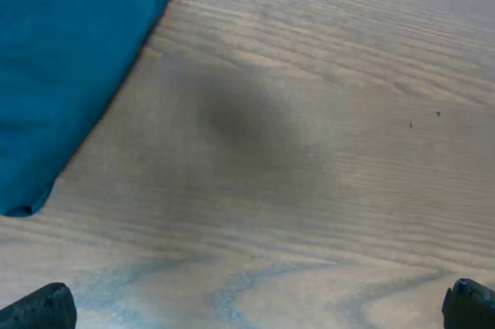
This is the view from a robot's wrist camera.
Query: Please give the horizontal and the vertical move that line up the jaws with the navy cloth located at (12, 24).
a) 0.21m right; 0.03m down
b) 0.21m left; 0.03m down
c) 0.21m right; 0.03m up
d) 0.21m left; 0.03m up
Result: d
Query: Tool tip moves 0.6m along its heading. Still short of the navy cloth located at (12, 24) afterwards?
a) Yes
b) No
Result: b
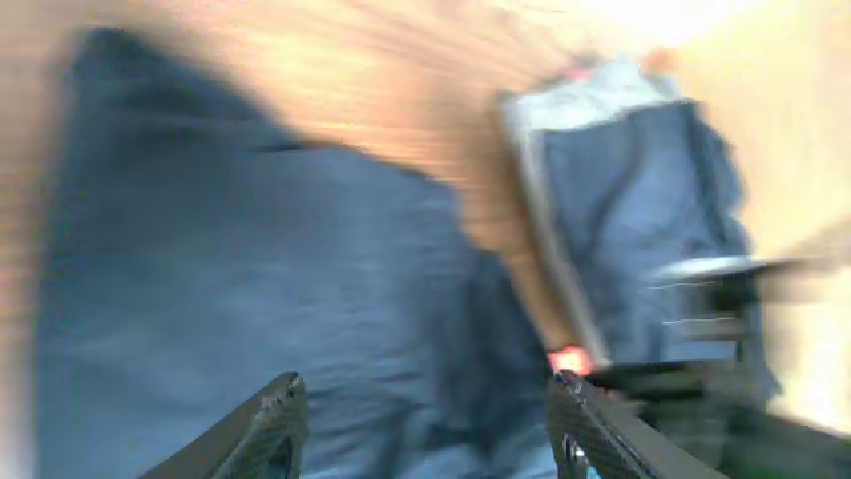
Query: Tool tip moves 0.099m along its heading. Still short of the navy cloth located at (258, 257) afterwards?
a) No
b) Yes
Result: b
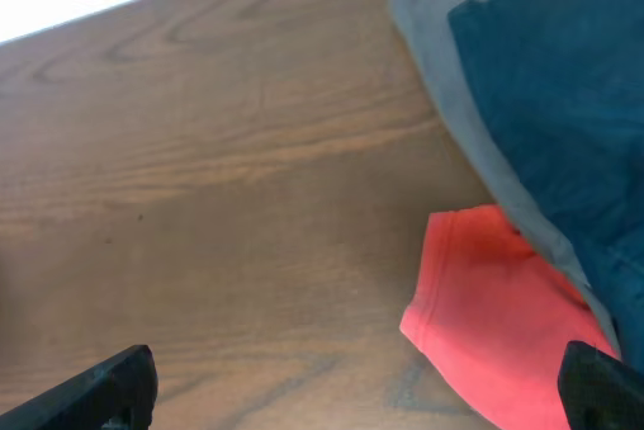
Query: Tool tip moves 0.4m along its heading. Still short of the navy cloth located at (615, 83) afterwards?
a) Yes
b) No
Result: b
